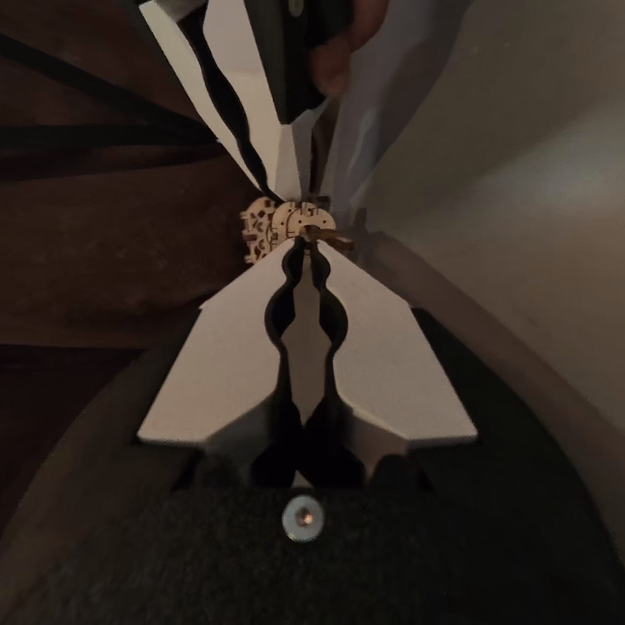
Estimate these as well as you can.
Camera distance of the model @ (277,221)? Roughly is fine.
Answer:
Close to 6 inches.
Where along the depth axis is the point at (57,399), counting from the camera? Roughly is fine.
Answer:
The camera is 12 inches from the point at (57,399).
The point at (322,449) or the point at (98,374), which one's closer?
Answer:
The point at (322,449) is nearer.
Who's closer to the camera, the point at (82,11) or the point at (578,57)?
Answer:
The point at (578,57), I think.
how far away is the point at (441,349) from the camera in this shot
Roughly is fine.
Answer:
The point at (441,349) sits about 3 inches away.
Would you say the point at (26,466) lies more than 6 inches from where the camera is? Yes or no?
Answer:
Yes
How long would a straight line from the model @ (277,221) to the point at (82,11) be? Roughly is fine.
Answer:
roughly 10 inches
